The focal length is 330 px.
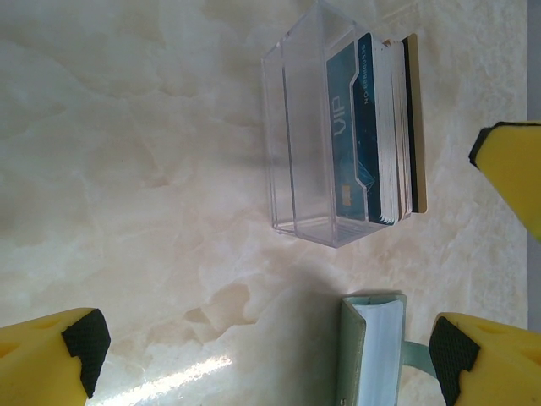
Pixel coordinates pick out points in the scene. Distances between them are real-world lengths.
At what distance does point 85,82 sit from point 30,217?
0.194ft

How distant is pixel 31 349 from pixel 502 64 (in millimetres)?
593

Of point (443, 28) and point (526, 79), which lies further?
point (526, 79)

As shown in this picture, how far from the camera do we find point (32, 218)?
0.416ft

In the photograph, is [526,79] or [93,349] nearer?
[93,349]

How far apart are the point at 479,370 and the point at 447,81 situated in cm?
35.7

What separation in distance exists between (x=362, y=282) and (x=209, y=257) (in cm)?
13.8

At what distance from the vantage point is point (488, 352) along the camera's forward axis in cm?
7.1

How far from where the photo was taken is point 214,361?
177 mm

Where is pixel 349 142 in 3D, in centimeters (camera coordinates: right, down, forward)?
(4.3, -3.2, 16.7)

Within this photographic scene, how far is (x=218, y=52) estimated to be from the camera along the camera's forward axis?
0.581ft

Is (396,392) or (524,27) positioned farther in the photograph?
(524,27)

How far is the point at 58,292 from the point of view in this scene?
0.13 metres

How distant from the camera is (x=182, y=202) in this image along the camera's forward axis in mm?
165

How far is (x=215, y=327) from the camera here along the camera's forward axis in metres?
0.18

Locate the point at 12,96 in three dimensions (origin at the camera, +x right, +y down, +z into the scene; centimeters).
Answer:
(-9.4, -4.1, 12.2)

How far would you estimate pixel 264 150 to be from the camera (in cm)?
19.7

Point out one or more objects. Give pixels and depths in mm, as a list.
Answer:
- sage-green wallet (372, 351): 247 mm
- table (128, 169): 149 mm
